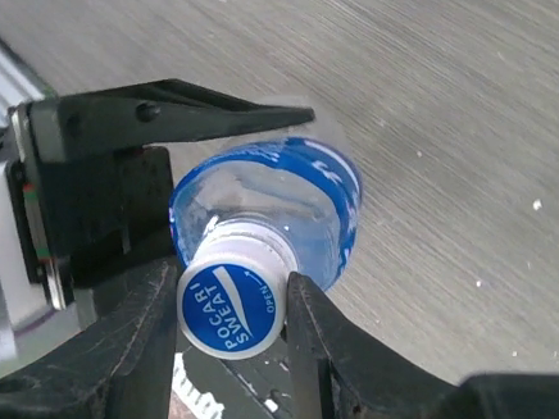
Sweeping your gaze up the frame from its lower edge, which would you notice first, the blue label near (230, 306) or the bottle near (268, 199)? the blue label
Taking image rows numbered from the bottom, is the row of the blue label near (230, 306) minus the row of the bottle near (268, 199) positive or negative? negative
